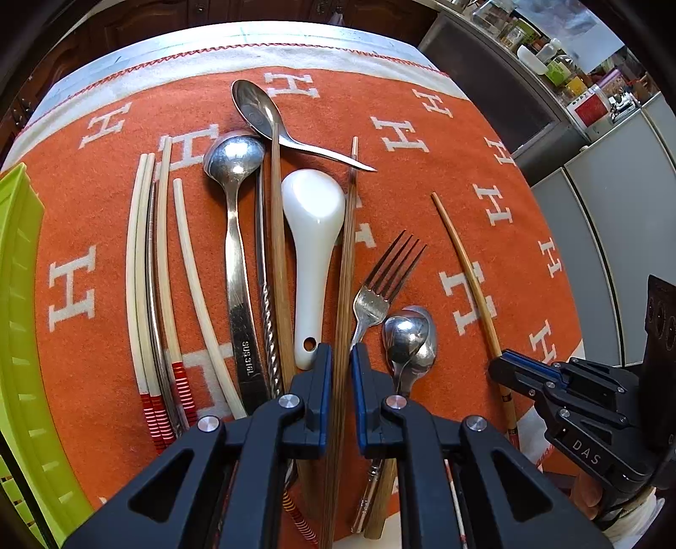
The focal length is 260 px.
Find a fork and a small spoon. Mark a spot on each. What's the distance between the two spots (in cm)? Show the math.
Fork: pixel (374, 298), depth ≈ 14.6 cm
Small spoon: pixel (254, 104), depth ≈ 14.4 cm
Offset in the image plane ≈ 15.7 cm
Depth offset = 14.6 - 14.4 = 0.2 cm
Straight-line distance = √(offset in the image plane² + depth offset²) = √(15.7² + 0.2²) = 15.7 cm
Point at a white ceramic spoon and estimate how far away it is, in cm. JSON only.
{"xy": [313, 199], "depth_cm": 13.4}
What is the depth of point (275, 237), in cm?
12.7
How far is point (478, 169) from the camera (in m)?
0.222
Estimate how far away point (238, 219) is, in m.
0.135
